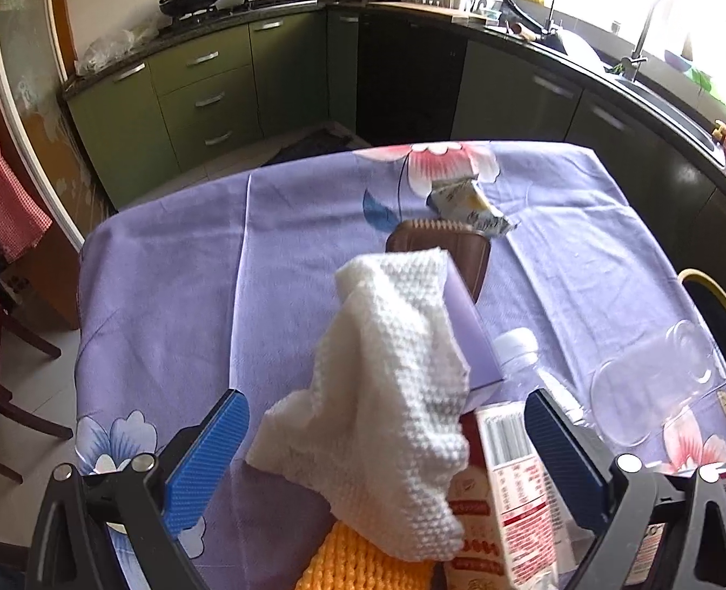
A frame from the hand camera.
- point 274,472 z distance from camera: 17.6cm.
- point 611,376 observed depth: 20.8cm.
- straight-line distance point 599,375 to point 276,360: 24.6cm.
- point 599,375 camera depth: 20.9cm.
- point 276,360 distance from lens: 22.0cm.
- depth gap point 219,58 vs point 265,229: 81.5cm.
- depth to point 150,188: 135.0cm.
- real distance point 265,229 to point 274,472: 20.1cm.
